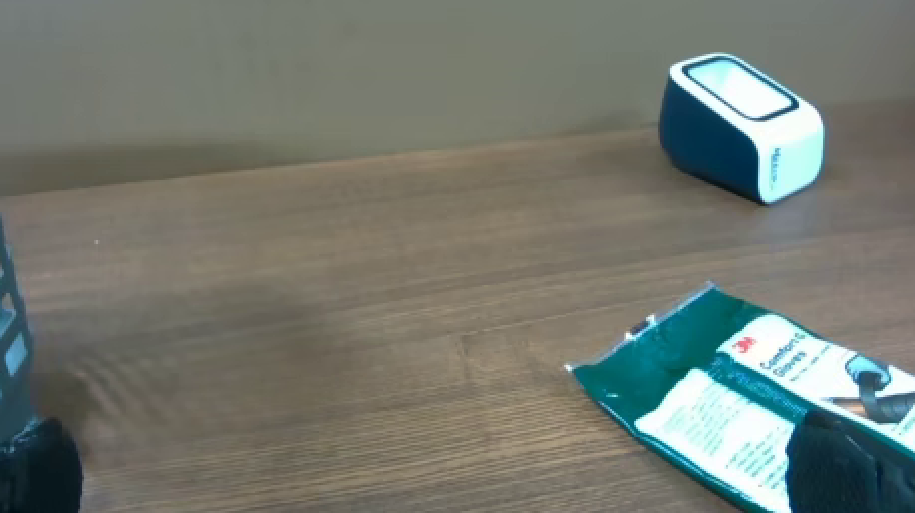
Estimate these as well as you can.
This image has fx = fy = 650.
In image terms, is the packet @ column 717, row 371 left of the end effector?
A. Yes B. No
B.
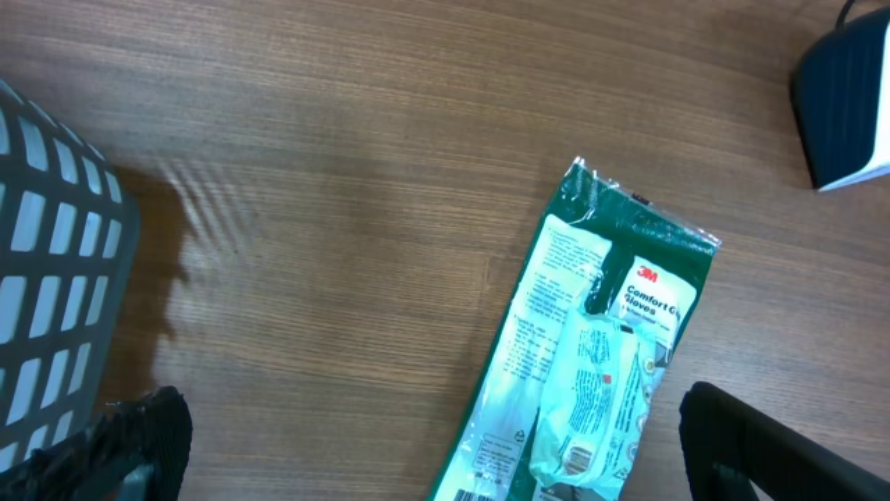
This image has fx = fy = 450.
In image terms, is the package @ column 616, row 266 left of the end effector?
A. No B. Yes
A.
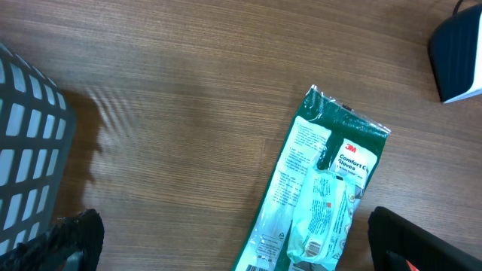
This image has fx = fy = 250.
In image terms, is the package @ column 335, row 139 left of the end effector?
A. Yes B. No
B.
